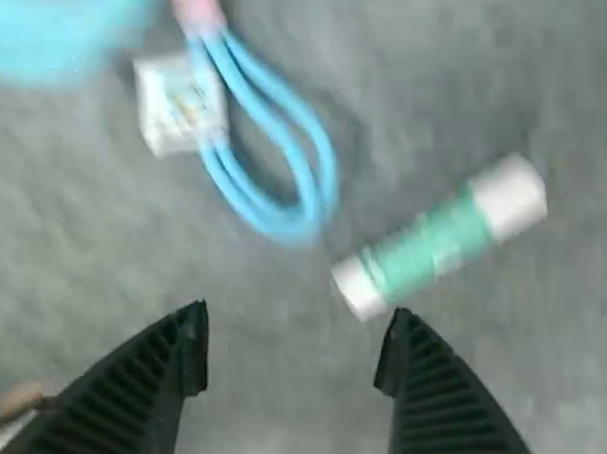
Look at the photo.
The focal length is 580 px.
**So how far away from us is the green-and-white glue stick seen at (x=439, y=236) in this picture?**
It's about 23.2cm away.

